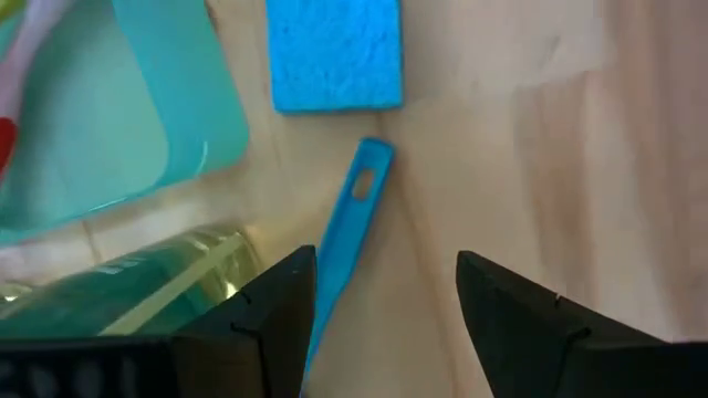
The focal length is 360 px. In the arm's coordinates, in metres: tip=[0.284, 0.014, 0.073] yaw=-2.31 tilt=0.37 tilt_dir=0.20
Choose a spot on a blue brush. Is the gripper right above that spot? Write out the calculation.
Blue brush: pixel (349, 216)
Where the gripper would land: (423, 221)
Offset right in the image ≈ -0.037 m
Offset up in the image ≈ 0.002 m
Image right, in the arm's axes = (cos(yaw), sin(yaw)) = (cos(-2.31), sin(-2.31)) = (-0.674, -0.739)
Image up, in the arm's axes = (-sin(yaw), cos(yaw)) = (0.739, -0.674)
Move = offset right × image right + offset up × image up = -0.037 × (-0.674, -0.739) + 0.002 × (0.739, -0.674) = (0.026, 0.026) m
Target = tip + move = (0.284, 0.014) + (0.026, 0.026) = (0.310, 0.040) m
Distance to move = √(0.026² + 0.026²) = 0.037 m
Lined up (within 0.02 m)? 0.037 ≥ 0.02, so no
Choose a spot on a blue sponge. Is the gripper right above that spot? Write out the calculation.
Blue sponge: pixel (334, 53)
Where the gripper would land: (423, 221)
Offset right in the image ≈ -0.039 m
Offset up in the image ≈ 0.080 m
Image right, in the arm's axes = (cos(yaw), sin(yaw)) = (cos(-2.31), sin(-2.31)) = (-0.674, -0.739)
Image up, in the arm's axes = (-sin(yaw), cos(yaw)) = (0.739, -0.674)
Move = offset right × image right + offset up × image up = -0.039 × (-0.674, -0.739) + 0.080 × (0.739, -0.674) = (0.085, -0.025) m
Target = tip + move = (0.284, 0.014) + (0.085, -0.025) = (0.369, -0.011) m
Distance to move = √(0.085² + (-0.025)²) = 0.089 m
Lined up (within 0.02 m)? 0.089 ≥ 0.02, so no
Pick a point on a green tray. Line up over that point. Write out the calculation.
Green tray: pixel (123, 123)
Where the gripper would land: (423, 221)
Offset right in the image ≈ -0.178 m
Offset up in the image ≈ 0.054 m
Image right, in the arm's axes = (cos(yaw), sin(yaw)) = (cos(-2.31), sin(-2.31)) = (-0.674, -0.739)
Image up, in the arm's axes = (-sin(yaw), cos(yaw)) = (0.739, -0.674)
Move = offset right × image right + offset up × image up = -0.178 × (-0.674, -0.739) + 0.054 × (0.739, -0.674) = (0.160, 0.095) m
Target = tip + move = (0.284, 0.014) + (0.160, 0.095) = (0.444, 0.109) m
Distance to move = √(0.160² + 0.095²) = 0.186 m
Already lined up (within 0.02 m)? 0.186 ≥ 0.02, so no
